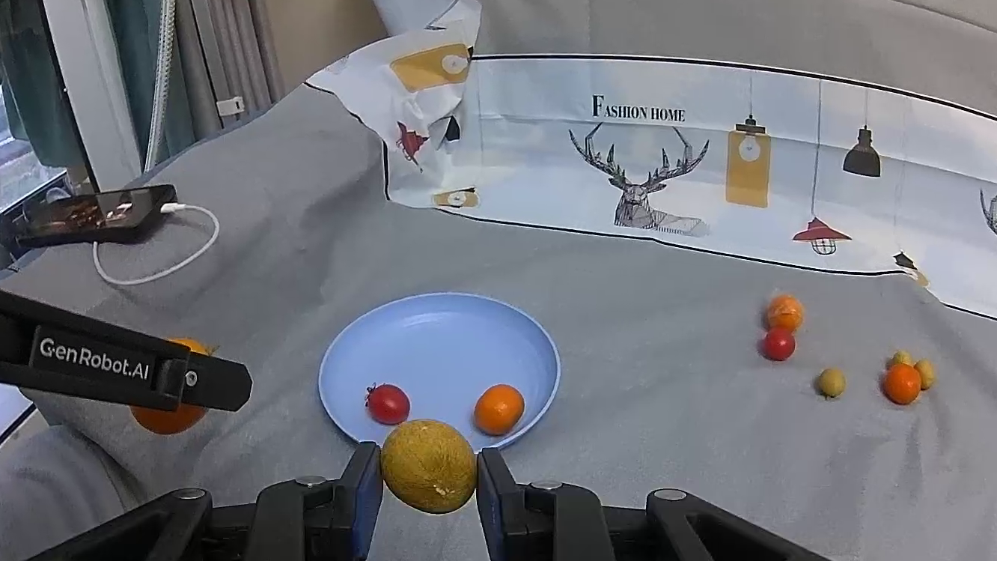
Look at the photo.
In terms of the image's left and right, which way does the black phone at 117,215 go to reach the orange at 500,407? Answer: right
Hey, the place where the round blue plate at 445,347 is: how would the orange at 500,407 have to move to get there, in the camera's left/right, up/down and forward/back? Answer in cm. Use signs: + is right and down and forward. Answer: (-3.8, -4.1, 9.4)
Is the orange at 500,407 narrow enough for fingers limited to a 6cm opening? Reply YES or NO. Answer: YES
